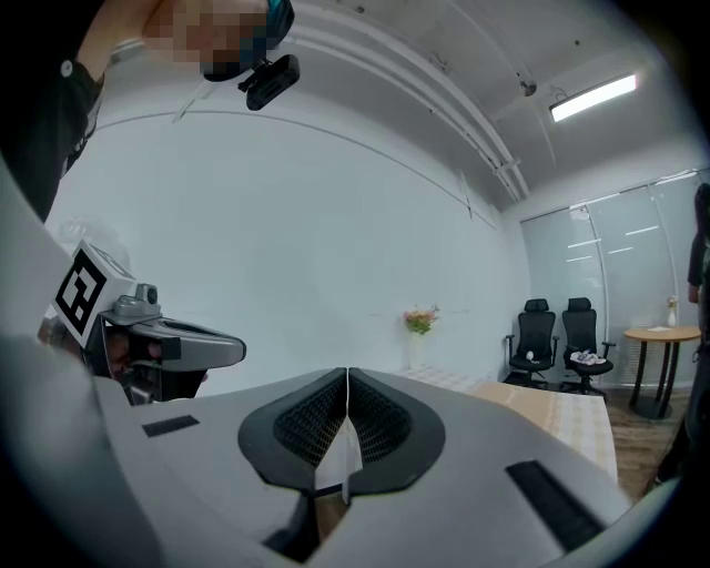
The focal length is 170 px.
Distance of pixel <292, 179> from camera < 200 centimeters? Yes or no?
Yes
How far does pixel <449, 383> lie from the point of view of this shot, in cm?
About 63.2 centimeters
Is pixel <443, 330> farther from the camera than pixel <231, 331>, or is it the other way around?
Pixel <443, 330>
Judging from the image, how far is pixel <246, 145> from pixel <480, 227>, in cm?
About 213.7 centimeters
